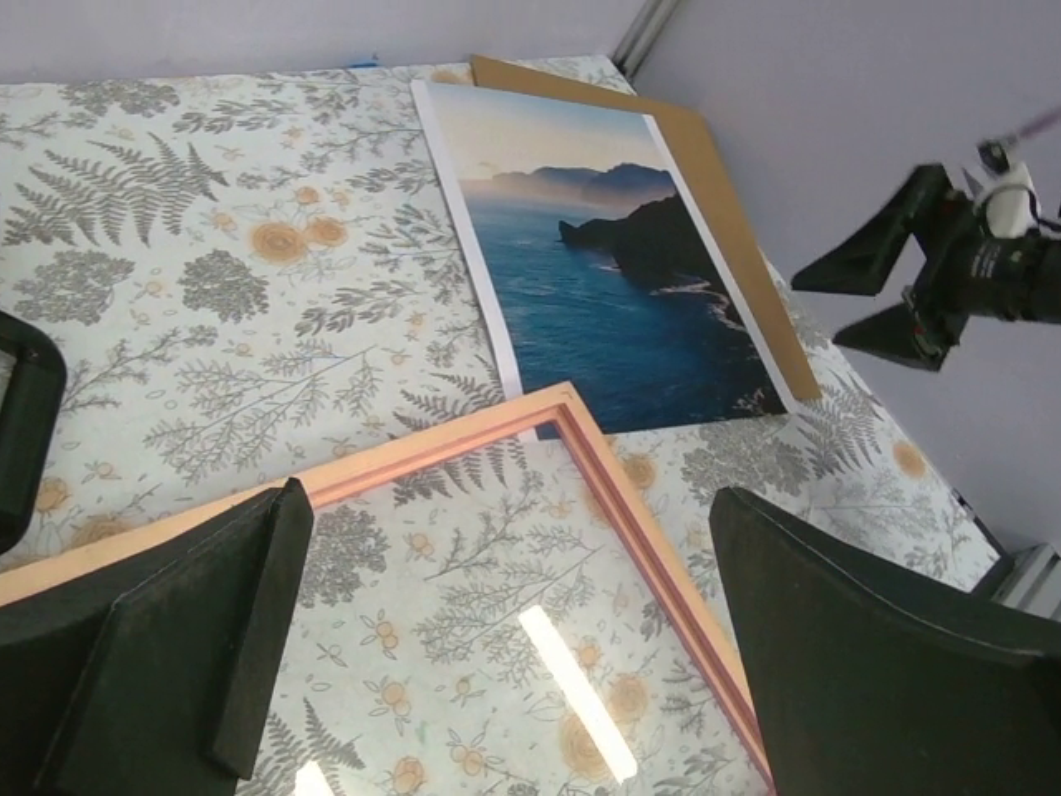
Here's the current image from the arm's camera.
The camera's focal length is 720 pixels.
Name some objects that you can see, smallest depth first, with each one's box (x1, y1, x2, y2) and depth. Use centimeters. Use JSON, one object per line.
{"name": "seascape photo print", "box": [414, 83, 787, 433], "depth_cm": 66.4}
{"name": "brown cardboard sheet", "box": [471, 56, 821, 401], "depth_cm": 83.5}

